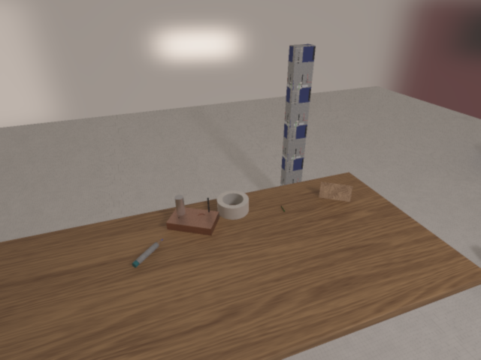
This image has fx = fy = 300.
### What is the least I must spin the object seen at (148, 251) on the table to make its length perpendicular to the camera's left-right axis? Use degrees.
28°

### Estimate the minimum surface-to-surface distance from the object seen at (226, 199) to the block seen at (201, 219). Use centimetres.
1 cm

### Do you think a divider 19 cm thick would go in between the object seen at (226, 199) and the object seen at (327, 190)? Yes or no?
yes

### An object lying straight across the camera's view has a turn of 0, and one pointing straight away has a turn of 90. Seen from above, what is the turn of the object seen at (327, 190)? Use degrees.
17°

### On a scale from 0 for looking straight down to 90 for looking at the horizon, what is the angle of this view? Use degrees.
60°

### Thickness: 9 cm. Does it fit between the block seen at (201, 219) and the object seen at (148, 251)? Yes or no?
no

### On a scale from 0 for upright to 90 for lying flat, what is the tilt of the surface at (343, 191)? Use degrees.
28°

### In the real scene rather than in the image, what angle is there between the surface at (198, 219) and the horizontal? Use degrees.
5°

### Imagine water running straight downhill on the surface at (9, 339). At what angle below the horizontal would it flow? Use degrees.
0°

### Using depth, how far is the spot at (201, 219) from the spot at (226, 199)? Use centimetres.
14 cm

